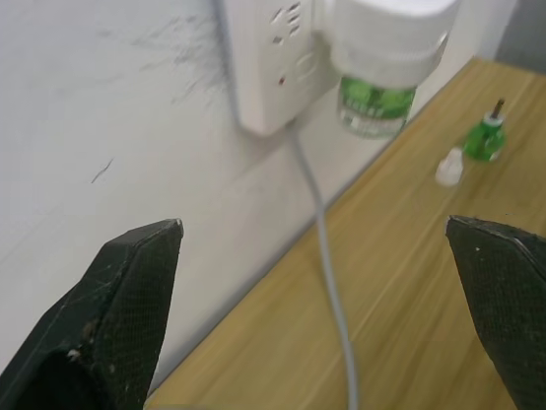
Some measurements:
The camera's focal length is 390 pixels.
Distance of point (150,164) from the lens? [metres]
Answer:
Approximately 0.22 m.
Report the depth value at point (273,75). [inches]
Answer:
Approximately 9 in.
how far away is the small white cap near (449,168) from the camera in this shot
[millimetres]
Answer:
Approximately 435 mm.
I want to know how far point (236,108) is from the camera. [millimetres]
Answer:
Approximately 252 mm.
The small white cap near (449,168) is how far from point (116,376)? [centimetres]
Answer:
Approximately 44 cm.
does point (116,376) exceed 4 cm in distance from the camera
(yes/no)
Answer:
Yes.
